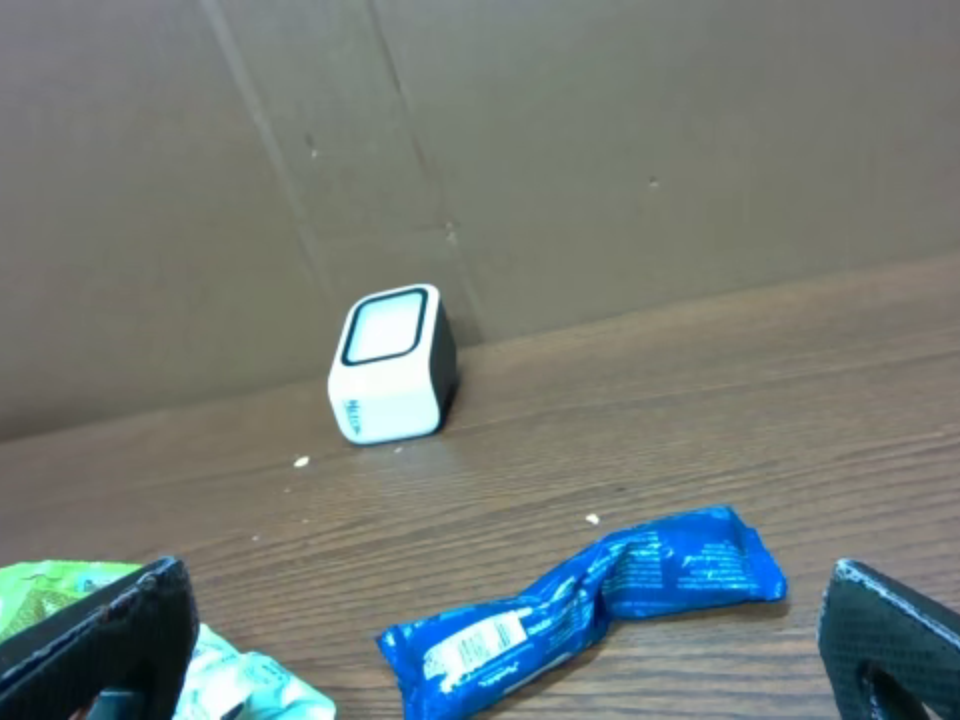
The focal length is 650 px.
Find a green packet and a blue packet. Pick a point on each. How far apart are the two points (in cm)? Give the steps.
Green packet: at (241, 687), depth ≈ 27.8 cm
Blue packet: at (685, 563), depth ≈ 29.8 cm
Gap across the image ≈ 20.3 cm
Depth gap = 29.8 - 27.8 = 2.0 cm
Total distance = √(gap across the image² + depth gap²) = √(20.3² + 2.0²) = 20.4 cm
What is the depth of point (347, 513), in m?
0.46
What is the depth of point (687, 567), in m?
0.30
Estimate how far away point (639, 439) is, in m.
0.44
